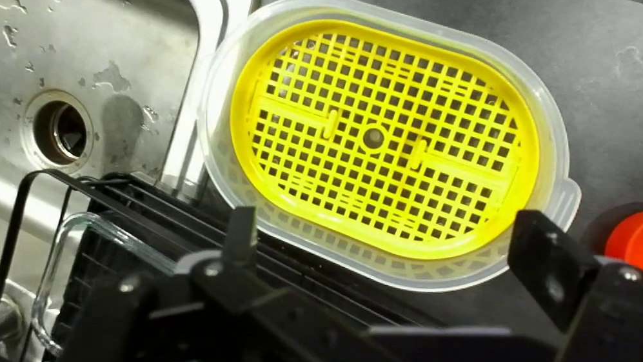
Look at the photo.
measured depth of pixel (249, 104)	38.5 cm
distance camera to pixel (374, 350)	8.0 cm
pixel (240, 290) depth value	10.6 cm
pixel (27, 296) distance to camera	49.4 cm
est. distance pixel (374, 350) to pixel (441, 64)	31.0 cm
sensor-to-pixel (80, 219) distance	35.9 cm
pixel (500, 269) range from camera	32.2 cm
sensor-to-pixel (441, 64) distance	35.6 cm
